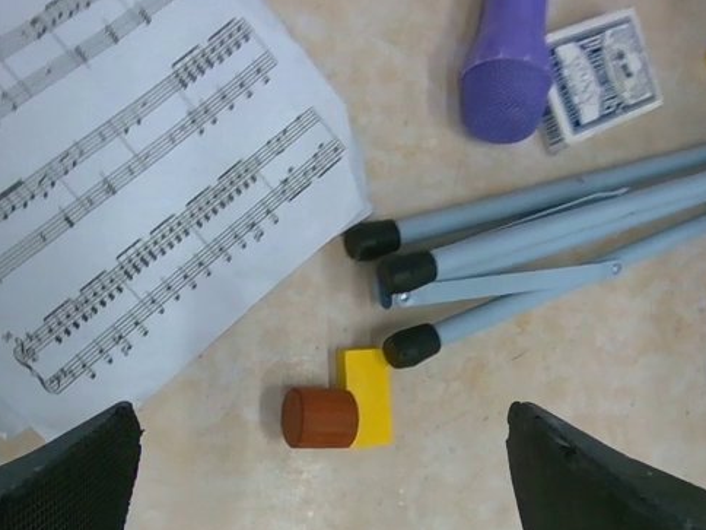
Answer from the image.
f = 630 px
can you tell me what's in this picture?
a gripper is over a beige, stone-look surface with sheet music, a purple microphone, a pack that looks like playing cards, a folded grey-blue stand with black feet, and a brown cylinder next to a yellow block.
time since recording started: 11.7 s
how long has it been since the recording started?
it's been 11.7 s since the recording started.
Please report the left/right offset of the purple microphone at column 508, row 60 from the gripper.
95 mm to the right.
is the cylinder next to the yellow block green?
no, the cylinder is reddish brown.
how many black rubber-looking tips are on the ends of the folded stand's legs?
there are three black tips.
